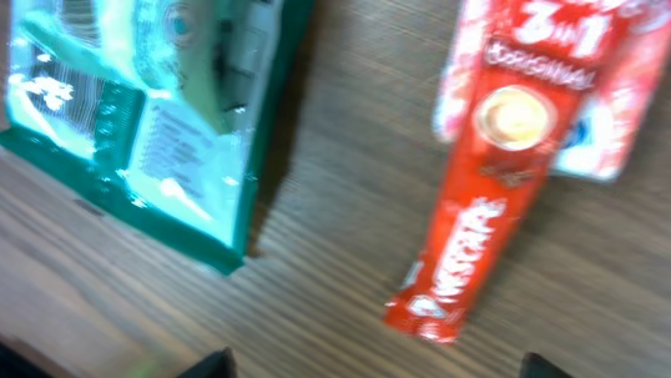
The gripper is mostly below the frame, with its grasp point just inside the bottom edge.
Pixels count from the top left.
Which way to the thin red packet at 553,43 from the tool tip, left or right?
right
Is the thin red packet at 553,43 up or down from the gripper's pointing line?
up
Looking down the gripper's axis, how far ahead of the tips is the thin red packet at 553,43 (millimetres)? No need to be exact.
31 mm
